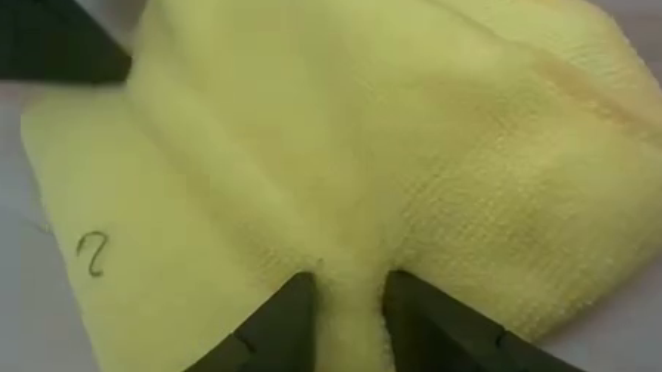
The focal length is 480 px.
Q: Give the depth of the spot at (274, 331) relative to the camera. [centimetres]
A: About 7.3 centimetres.
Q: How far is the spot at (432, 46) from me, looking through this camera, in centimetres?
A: About 11.6 centimetres.
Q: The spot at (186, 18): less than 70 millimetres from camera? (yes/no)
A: No.
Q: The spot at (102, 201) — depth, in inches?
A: About 5.6 inches.
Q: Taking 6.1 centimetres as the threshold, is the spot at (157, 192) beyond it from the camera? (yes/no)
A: Yes.
